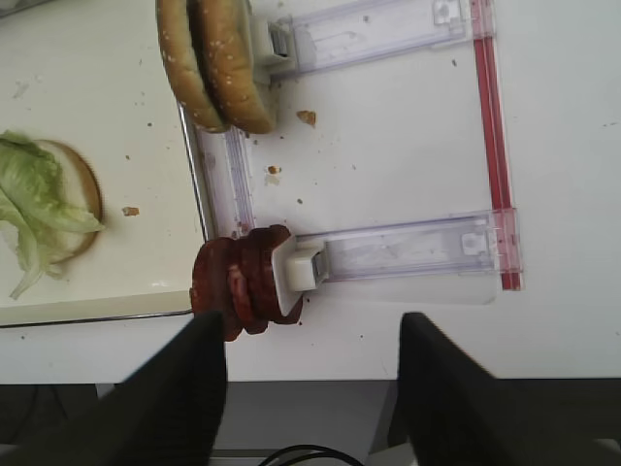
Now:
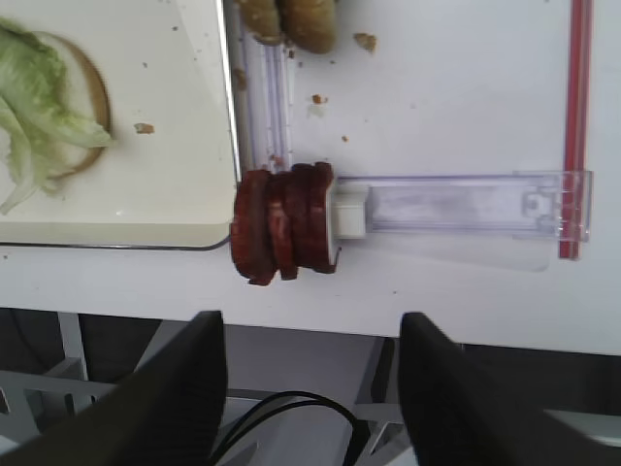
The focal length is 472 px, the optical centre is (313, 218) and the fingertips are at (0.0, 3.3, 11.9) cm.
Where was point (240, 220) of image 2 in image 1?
[198, 285]
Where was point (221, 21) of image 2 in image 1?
[182, 117]
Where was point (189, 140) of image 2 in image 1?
[168, 217]
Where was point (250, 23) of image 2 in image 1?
[195, 119]
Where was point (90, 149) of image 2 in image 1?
[85, 235]
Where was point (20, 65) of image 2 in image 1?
[23, 170]
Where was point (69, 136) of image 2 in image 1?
[66, 225]
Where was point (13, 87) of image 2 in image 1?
[17, 190]
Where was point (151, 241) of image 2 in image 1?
[144, 310]
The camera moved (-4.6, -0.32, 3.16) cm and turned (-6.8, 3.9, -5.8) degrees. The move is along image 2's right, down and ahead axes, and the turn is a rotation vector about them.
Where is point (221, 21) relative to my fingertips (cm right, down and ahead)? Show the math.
In image 1: (182, 117)
Lens distortion: small
Without the rotation = (182, 117) rotated by (6.8, -3.9, 5.8) degrees = (156, 38)
Shift in x = 156 - 221 = -65 px
Pixels from centre = 156 - 313 = -157 px
Depth = (focal length * move right - pixels from centre * move ahead) / shift = (472 * (-4.6) - (-157) * 3.16) / (-65) = (-2171.2 - (-496.12)) / (-65) = -1675.08 / (-65) = 25.8 cm
Right of the camera ≈ -4.9 cm
Down from the camera ≈ -10.6 cm
Offset = (right, down, depth) - fingertips = (-4.9, -10.6, 25.8) - (0.0, 3.3, 11.9) = (-4.9, -13.9, 13.9) cm
Would the fingertips close on that exact spot? no
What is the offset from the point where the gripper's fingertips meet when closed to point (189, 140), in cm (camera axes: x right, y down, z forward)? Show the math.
In image 1: (168, 217)
Lens distortion: small
Without the rotation = (168, 217) rotated by (6.8, -3.9, 5.8) degrees = (134, 143)
Shift in x = 134 - 189 = -55 px
Pixels from centre = 134 - 313 = -179 px
Depth = (focal length * move right - pixels from centre * move ahead) / shift = (472 * (-4.6) - (-179) * 3.16) / (-55) = (-2171.2 - (-565.64)) / (-55) = -1605.56 / (-55) = 29.2 cm
Right of the camera = (x - centre x) * depth / focal length = (189 - 313) * 29.2 / 472 = -7.7 cm
Down from the camera = (y - centre y) * depth / focal length = (140 - 218) * 29.2 / 472 = -4.8 cm
Offset = (right, down, depth) - fingertips = (-7.7, -4.8, 29.2) - (0.0, 3.3, 11.9) = (-7.7, -8.1, 17.3) cm
Would the fingertips close on that exact spot? no
